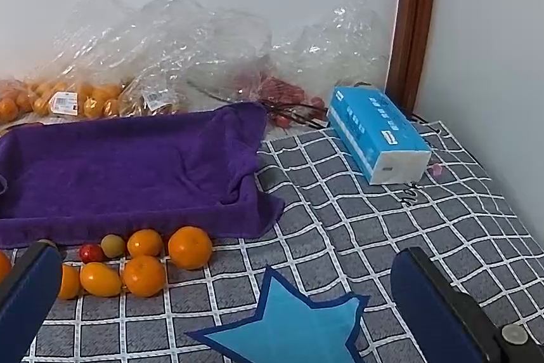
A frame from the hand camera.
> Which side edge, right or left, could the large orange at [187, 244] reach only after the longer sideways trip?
Right.
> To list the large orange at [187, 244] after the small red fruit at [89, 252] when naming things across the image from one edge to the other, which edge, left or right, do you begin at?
Left.
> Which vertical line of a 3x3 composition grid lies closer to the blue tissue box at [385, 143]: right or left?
Right.
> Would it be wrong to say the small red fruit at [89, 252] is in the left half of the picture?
No.
